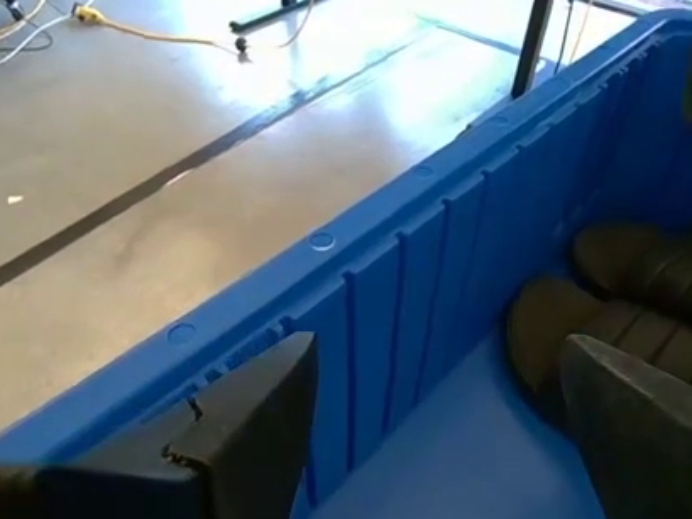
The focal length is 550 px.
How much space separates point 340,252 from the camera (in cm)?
20.2

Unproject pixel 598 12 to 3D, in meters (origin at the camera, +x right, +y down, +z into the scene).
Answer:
(1.375, -1.347, 2.867)

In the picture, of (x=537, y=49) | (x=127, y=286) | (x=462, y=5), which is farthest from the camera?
(x=462, y=5)

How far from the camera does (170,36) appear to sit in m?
2.764

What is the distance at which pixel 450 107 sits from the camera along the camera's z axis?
2.344 meters

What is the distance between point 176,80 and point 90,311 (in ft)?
4.260

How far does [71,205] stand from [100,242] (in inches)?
8.92

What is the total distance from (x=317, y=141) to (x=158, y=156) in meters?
0.585

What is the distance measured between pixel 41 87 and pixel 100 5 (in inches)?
33.82

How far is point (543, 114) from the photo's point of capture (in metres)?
0.289

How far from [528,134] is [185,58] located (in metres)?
2.613

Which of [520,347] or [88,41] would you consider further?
[88,41]

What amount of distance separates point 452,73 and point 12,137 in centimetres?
183.9

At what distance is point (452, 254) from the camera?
0.272 meters

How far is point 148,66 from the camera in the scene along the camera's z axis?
253.8cm

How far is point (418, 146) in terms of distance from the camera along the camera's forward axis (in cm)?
213.3

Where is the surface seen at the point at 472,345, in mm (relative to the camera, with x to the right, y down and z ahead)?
(92, 62, 389)

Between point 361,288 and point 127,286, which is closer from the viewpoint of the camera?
point 361,288

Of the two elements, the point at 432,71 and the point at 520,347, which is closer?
the point at 520,347

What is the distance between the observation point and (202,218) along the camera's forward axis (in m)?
1.823

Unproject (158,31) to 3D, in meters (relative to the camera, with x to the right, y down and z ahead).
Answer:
(-0.921, -1.130, 2.789)

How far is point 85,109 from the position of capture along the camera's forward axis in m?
2.276

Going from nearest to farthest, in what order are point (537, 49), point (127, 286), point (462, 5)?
point (127, 286) → point (537, 49) → point (462, 5)
